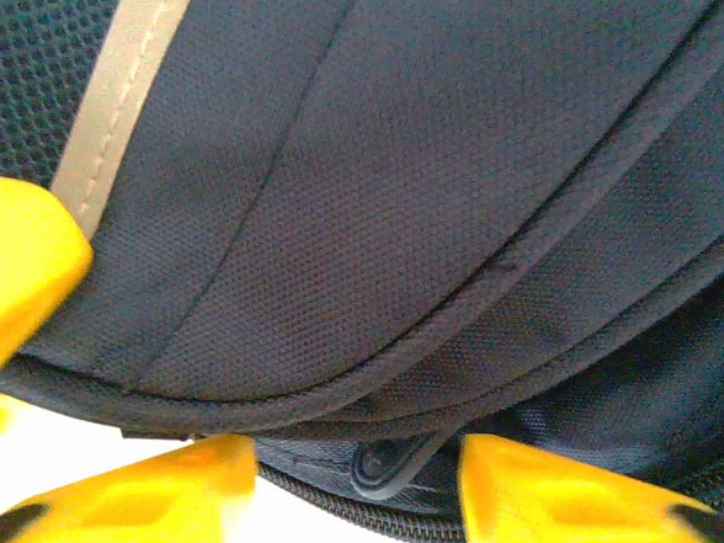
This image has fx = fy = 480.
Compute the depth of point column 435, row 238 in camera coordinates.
69 millimeters.
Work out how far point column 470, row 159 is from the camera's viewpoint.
67 millimeters.
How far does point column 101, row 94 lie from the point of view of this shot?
67 millimeters.
